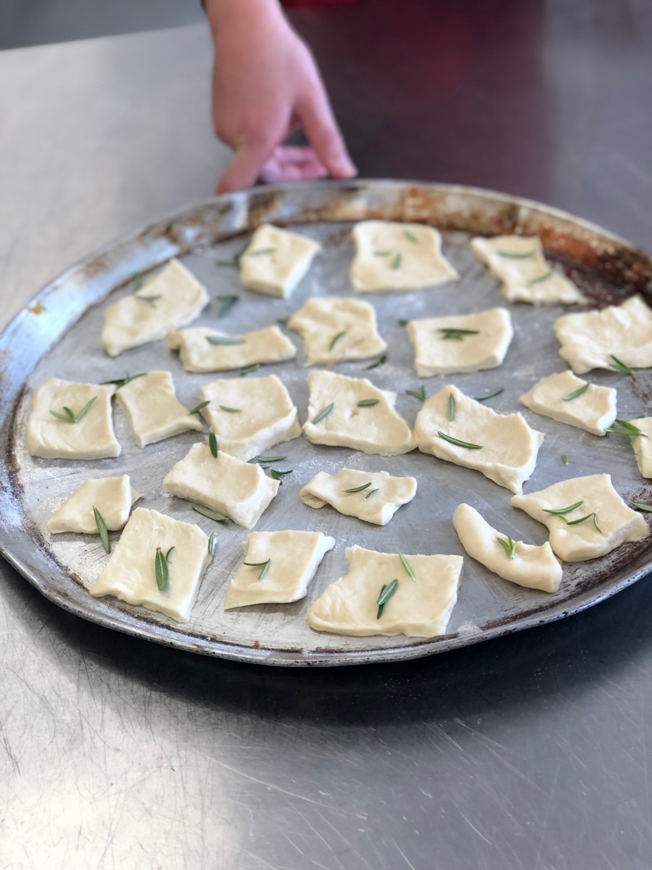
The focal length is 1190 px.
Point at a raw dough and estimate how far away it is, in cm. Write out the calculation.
Pixel: (403, 606)
Edges: (308, 607), (458, 584)
Size in pixels = √((458 − 308)² + (607 − 584)²) = 152 px
Actual size ≈ 8.0 cm
Depth = focal length × actual size ÷ size in pixels = 1190 × 8.0 ÷ 152 = 62.6 cm
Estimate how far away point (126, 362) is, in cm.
80.8
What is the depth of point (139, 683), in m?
0.625
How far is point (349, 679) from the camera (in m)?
0.620
